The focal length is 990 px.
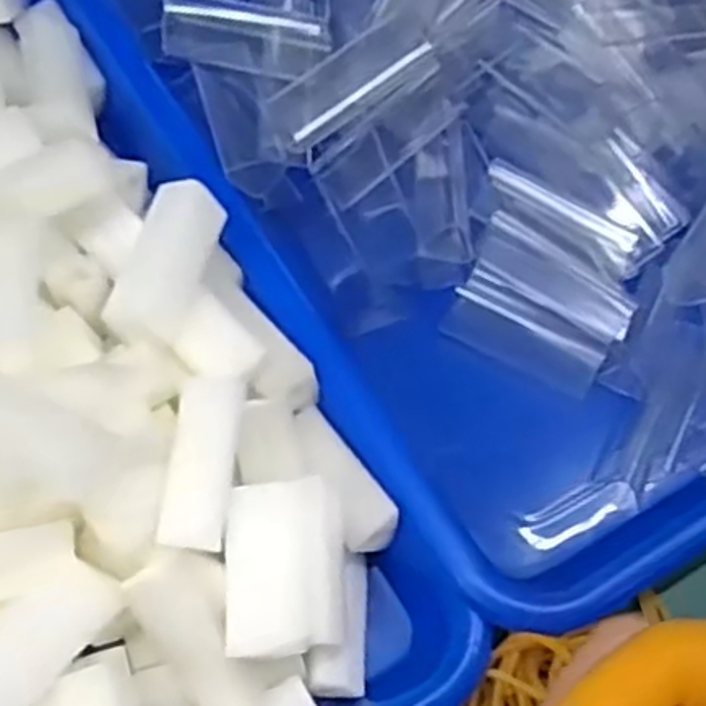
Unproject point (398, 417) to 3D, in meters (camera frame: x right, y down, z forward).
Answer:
(0.016, 0.023, 0.332)

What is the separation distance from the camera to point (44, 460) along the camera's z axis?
0.835ft

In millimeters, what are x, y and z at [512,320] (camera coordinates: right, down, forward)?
(54, -10, 336)

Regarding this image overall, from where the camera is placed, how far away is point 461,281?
33.9cm

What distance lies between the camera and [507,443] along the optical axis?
1.081 ft

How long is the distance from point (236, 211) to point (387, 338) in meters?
0.065

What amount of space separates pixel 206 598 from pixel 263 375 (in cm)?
7.0

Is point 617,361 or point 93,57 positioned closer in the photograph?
point 617,361

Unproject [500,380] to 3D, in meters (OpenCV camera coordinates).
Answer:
(0.050, 0.010, 0.334)

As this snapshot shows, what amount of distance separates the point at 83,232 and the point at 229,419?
0.091 m

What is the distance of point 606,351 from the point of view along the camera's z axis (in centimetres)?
32.6

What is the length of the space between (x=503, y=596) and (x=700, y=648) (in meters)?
0.085

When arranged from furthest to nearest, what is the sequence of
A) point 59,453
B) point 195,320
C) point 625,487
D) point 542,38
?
1. point 542,38
2. point 625,487
3. point 195,320
4. point 59,453

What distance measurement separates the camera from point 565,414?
0.328m

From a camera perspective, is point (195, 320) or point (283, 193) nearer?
point (195, 320)

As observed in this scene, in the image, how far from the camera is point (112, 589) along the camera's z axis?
0.254 metres

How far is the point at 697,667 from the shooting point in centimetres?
19.2

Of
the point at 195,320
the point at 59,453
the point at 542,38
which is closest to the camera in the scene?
the point at 59,453

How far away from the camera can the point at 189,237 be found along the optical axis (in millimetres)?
292

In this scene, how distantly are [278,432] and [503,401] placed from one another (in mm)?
86

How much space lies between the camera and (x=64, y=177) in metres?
0.299

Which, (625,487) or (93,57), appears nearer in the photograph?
(625,487)

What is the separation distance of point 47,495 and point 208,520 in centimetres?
4.1
